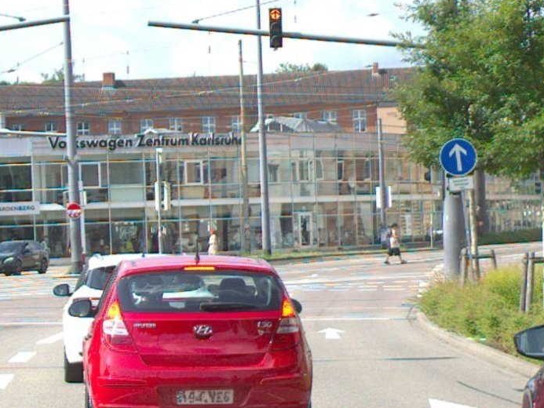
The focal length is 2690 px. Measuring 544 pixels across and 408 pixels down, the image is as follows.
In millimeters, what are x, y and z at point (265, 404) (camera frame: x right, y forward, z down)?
(-45, 20097, 1488)

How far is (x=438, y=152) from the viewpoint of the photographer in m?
46.9

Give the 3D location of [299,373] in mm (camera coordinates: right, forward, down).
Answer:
(210, 20297, 1274)

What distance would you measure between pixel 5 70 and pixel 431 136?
37.3ft

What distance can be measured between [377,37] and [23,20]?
7246 millimetres

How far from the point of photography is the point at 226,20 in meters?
55.2

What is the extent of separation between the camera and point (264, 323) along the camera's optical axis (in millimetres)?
20367

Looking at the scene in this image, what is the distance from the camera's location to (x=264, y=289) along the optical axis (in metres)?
20.9

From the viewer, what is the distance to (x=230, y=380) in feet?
66.4

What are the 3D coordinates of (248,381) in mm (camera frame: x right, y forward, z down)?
(-179, 20236, 1327)

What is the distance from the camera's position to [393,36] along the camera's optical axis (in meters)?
55.4

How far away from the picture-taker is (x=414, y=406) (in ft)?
82.3

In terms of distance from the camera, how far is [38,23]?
2156 inches

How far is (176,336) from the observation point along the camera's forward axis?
2031 cm
